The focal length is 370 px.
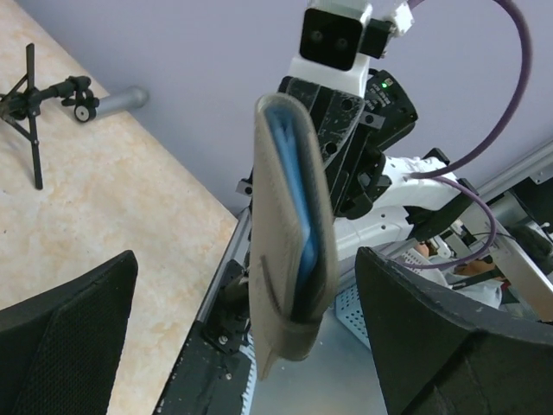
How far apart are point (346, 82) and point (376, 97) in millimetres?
68

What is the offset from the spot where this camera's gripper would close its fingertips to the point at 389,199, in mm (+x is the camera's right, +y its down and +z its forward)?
(148, -29, 319)

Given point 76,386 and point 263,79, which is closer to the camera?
point 76,386

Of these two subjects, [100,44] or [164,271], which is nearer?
[164,271]

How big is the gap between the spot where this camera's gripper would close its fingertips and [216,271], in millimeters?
534

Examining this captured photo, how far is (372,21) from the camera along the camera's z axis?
24.9 cm

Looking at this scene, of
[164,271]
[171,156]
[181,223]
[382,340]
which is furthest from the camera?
[171,156]

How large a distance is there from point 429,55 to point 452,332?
735 millimetres

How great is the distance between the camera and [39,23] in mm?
759

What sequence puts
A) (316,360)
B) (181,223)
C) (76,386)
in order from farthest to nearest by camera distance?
(316,360)
(181,223)
(76,386)

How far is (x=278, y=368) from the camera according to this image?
0.624 meters

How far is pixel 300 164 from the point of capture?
0.119m

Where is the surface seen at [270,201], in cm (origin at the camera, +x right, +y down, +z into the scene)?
(-0.2, -0.2, 11.9)

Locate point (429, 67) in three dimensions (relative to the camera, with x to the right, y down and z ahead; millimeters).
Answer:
(281, -261, 712)

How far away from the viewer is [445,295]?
0.098 m

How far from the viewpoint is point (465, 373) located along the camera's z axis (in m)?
0.076

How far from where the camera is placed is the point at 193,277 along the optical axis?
60.7cm

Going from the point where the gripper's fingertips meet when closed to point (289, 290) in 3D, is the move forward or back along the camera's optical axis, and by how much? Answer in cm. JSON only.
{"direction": "back", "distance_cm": 4.0}

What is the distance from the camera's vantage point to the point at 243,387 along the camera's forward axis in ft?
1.757

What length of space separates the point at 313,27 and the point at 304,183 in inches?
7.15

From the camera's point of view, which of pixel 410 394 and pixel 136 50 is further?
pixel 136 50

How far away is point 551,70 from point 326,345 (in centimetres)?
67.0

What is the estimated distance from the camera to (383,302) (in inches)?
4.70

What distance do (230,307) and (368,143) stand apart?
0.361 m

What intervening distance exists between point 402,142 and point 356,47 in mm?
562

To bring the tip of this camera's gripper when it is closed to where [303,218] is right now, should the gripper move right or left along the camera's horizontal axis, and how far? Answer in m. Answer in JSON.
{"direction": "right", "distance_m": 0.019}

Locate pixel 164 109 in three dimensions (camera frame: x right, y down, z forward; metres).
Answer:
(-0.251, -0.219, 0.817)
